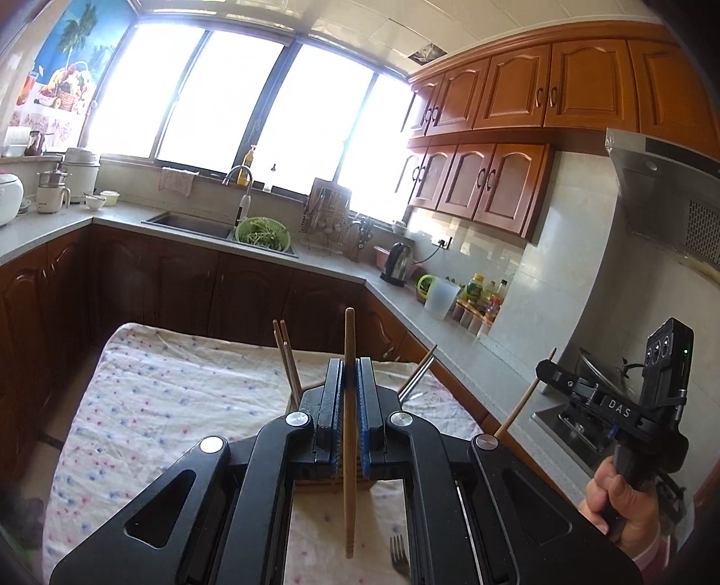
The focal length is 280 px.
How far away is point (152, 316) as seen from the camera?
1.120m

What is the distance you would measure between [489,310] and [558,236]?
500mm

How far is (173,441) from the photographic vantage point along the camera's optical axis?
29.7cm

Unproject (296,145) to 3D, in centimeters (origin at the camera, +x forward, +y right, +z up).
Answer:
(170.5, -34.2, 103.5)

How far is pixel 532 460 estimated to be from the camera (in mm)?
445

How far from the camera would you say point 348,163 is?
1.868 m

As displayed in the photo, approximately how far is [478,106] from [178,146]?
1.847m

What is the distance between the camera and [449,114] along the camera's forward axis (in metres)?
1.212

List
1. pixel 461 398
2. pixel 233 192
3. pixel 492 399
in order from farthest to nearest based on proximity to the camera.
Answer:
1. pixel 233 192
2. pixel 461 398
3. pixel 492 399

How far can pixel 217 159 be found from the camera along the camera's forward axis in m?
1.580

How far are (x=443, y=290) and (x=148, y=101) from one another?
7.351ft

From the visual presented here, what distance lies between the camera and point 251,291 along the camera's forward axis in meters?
1.253

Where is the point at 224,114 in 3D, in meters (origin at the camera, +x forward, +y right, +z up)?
(1.471, -0.829, 1.234)

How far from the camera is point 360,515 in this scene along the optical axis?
296 mm

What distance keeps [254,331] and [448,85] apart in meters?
1.803

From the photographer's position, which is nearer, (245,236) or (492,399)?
(492,399)

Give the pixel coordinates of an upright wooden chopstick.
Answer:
(349, 432)

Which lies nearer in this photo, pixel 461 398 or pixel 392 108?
pixel 461 398
